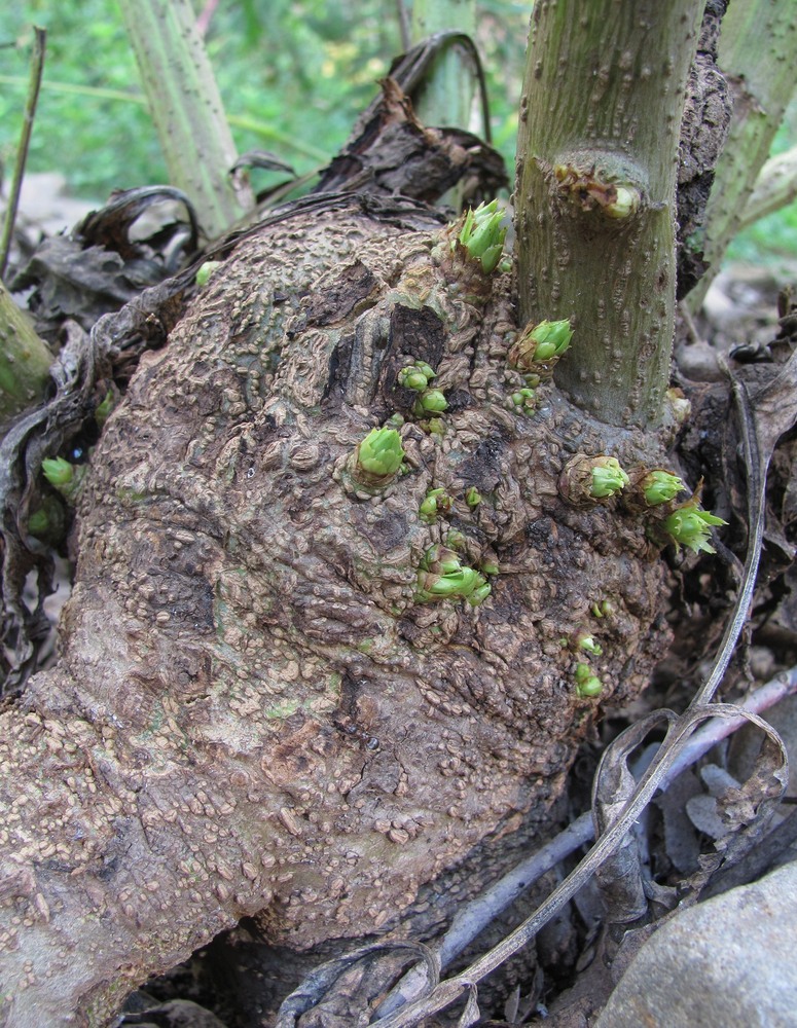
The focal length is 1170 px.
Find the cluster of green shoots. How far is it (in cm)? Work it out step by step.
Position in the image: (642, 498)
Endpoints: (568, 465), (726, 522)
Apparent size = √((726 - 568)² + (522 - 465)²) = 168 px
Physical size ≈ 3.4 cm
Distance = focal length · physical size / apparent size = 1170 · 3.4 / 168 = 23.7 cm
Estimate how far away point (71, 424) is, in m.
0.279
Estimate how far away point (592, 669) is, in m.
0.251
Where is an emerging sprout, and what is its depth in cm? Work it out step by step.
Position in the image: (483, 235)
Endpoints: (482, 204), (485, 273)
Apparent size = √((485 - 482)² + (273 - 204)²) = 69 px
Physical size ≈ 1.4 cm
Distance = focal length · physical size / apparent size = 1170 · 1.4 / 69 = 23.7 cm
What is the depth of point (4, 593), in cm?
27.2
